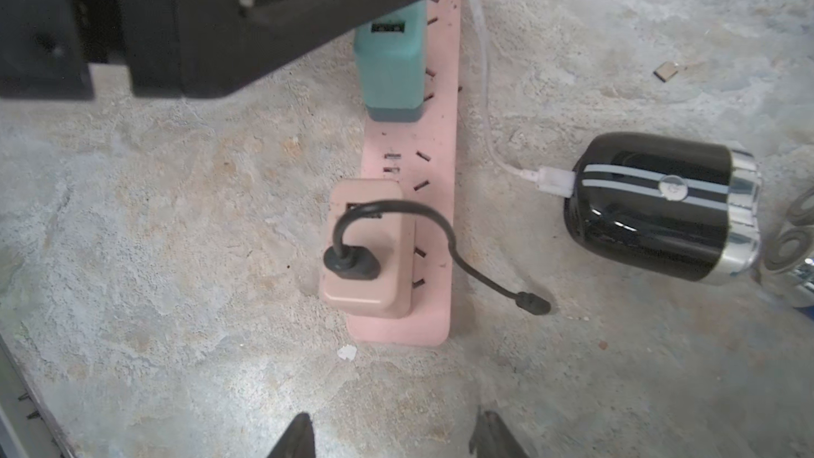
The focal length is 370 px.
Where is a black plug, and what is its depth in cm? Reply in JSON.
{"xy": [361, 268], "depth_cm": 11.5}
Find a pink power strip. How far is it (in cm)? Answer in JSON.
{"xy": [408, 152], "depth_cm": 17.5}
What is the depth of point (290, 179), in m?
0.210
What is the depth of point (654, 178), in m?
0.154
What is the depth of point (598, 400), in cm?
16.2
